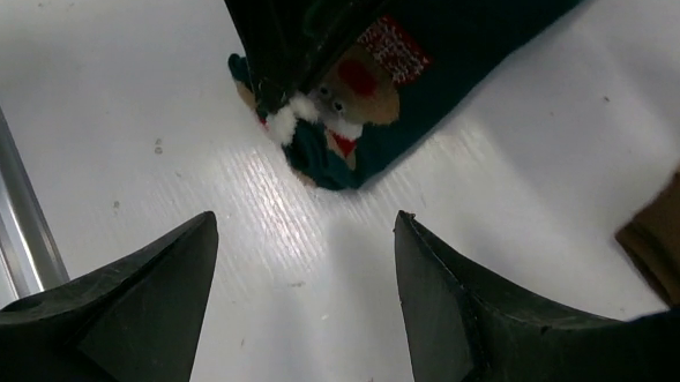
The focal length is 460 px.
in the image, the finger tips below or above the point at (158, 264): above
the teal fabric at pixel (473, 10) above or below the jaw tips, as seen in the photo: above
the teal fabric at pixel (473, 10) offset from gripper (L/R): right by 0.076 meters
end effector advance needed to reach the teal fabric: 0.110 meters
